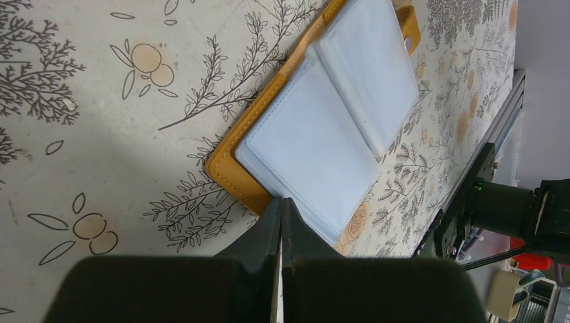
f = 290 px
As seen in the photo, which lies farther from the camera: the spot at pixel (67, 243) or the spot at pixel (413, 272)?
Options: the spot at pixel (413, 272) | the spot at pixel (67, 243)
the spot at pixel (67, 243)
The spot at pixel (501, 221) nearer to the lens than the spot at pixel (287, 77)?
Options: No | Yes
No
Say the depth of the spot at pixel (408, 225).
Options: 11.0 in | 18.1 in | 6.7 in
11.0 in
